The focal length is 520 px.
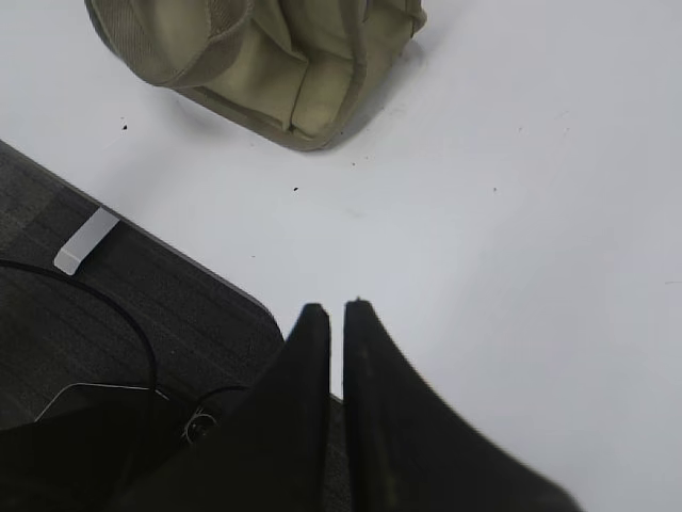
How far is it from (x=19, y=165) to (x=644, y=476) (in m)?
1.472

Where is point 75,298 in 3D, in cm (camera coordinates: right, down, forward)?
(-60.9, 14.0, 119.7)

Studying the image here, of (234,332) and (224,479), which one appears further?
(234,332)

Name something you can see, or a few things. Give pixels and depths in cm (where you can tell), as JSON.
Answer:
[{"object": "bag", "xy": [268, 64], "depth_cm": 38.1}, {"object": "thin black cable", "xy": [134, 321]}, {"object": "pale strip", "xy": [86, 240], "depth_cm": 123.8}]

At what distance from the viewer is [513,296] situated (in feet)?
1.193

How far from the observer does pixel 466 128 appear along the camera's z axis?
16.64 inches

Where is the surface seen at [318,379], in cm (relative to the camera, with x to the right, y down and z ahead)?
(-0.4, 2.3, 8.6)

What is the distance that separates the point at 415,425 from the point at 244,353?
1.104 meters

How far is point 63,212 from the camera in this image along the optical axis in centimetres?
128.6

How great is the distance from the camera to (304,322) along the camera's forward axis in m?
0.106

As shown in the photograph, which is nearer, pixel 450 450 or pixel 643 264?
pixel 450 450

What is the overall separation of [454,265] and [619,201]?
13.7cm

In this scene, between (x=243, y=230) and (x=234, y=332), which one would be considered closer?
(x=243, y=230)

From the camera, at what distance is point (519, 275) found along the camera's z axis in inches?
14.56

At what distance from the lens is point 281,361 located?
9.1cm

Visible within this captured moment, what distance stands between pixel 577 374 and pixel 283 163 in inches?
10.05

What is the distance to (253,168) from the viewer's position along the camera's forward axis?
0.407 meters

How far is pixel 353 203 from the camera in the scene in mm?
394
